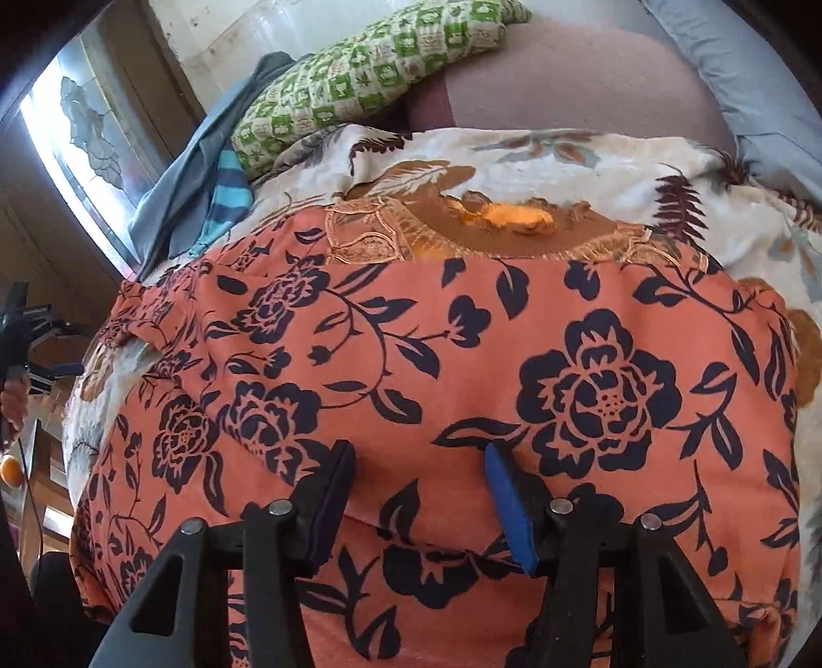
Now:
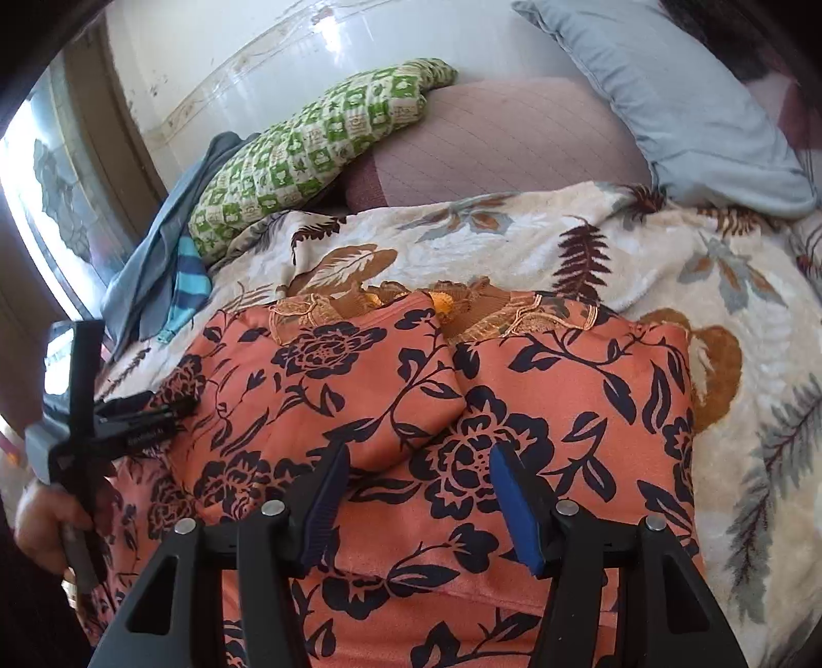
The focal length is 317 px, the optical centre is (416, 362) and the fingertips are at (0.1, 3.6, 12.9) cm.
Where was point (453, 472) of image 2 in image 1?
[572, 415]
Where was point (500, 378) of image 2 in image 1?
[624, 306]
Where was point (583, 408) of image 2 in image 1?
[713, 357]
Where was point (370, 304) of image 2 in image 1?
[452, 210]
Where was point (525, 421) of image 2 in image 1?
[651, 362]
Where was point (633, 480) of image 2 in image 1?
[759, 448]
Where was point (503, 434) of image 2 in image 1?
[629, 373]
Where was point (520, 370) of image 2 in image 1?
[644, 301]
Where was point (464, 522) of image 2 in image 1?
[582, 482]
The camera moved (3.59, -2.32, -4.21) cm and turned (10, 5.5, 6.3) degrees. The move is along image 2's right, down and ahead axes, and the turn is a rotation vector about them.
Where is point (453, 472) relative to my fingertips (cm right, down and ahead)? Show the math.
Match in image 1: (572, 415)
Lens distortion: too large to triangulate
Depth ≈ 16.1 cm
Right of the camera ≈ 2.0 cm
Down from the camera ≈ 5.9 cm
Offset = (right, down, depth) - fingertips = (2.0, 5.9, 16.1) - (0.1, 3.6, 12.9) = (1.9, 2.3, 3.2) cm
Between the fingers? no
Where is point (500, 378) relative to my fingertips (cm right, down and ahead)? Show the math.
Match in image 1: (624, 306)
Lens distortion: too large to triangulate
Depth ≈ 18.2 cm
Right of the camera = (x - centre x) · depth / focal length = (500 - 416) · 18.2 / 317 = 4.8 cm
Down from the camera = (y - centre y) · depth / focal length = (378 - 362) · 18.2 / 317 = 0.9 cm
Offset = (right, down, depth) - fingertips = (4.8, 0.9, 18.2) - (0.1, 3.6, 12.9) = (4.7, -2.7, 5.3) cm
Between the fingers? no
